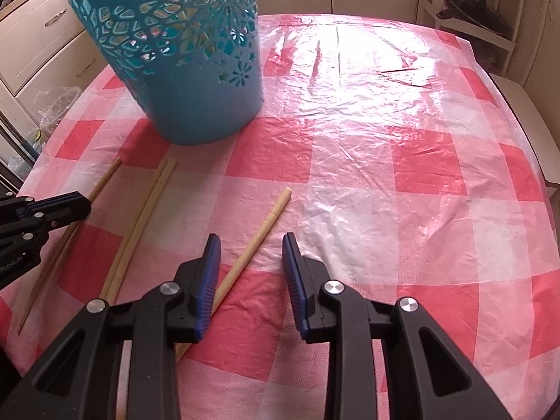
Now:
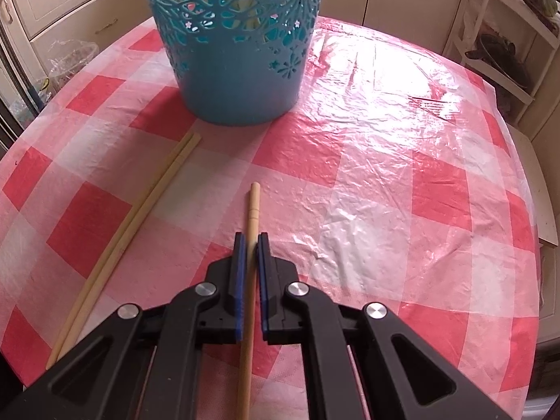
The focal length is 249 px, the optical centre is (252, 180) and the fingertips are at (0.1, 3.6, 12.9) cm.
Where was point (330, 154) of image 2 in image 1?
[301, 150]
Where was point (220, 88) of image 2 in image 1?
[180, 112]
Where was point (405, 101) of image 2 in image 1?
[374, 78]
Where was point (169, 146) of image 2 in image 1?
[149, 175]
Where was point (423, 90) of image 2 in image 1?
[392, 62]
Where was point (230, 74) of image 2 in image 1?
[184, 97]
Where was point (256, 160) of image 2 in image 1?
[229, 172]
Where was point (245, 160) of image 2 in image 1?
[218, 174]
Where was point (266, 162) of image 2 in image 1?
[239, 171]
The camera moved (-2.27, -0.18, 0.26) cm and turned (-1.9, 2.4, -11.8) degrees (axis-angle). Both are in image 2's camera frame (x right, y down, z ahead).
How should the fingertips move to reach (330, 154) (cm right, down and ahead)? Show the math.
In image 1: (301, 150)
Lens distortion: small
Without the rotation = (301, 150) rotated by (1.9, -2.4, 11.8) degrees = (296, 151)
Shift in x = 296 - 330 = -34 px
Pixels from centre = 296 - 252 = 44 px
Depth = (focal length * move right - pixels from centre * move ahead) / shift = (249 * (-2.27) - 44 * 0.26) / (-34) = (-565.23 - 11.44) / (-34) = -576.67 / (-34) = 17.0 cm
Right of the camera ~ 5.5 cm
Down from the camera ~ -1.8 cm
Offset = (right, down, depth) - fingertips = (5.5, -1.8, 17.0) - (0.1, 3.6, 12.9) = (5.4, -5.4, 4.1) cm
Between the fingers? no
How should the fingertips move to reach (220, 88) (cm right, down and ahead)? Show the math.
In image 1: (180, 112)
Lens distortion: small
Without the rotation = (180, 112) rotated by (1.9, -2.4, 11.8) degrees = (185, 87)
Shift in x = 185 - 220 = -35 px
Pixels from centre = 185 - 252 = -67 px
Depth = (focal length * move right - pixels from centre * move ahead) / shift = (249 * (-2.27) - (-67) * 0.26) / (-35) = (-565.23 - (-17.42)) / (-35) = -547.81 / (-35) = 15.7 cm
Right of the camera ~ -2.1 cm
Down from the camera ~ -6.1 cm
Offset = (right, down, depth) - fingertips = (-2.1, -6.1, 15.7) - (0.1, 3.6, 12.9) = (-2.2, -9.7, 2.8) cm
Between the fingers? no
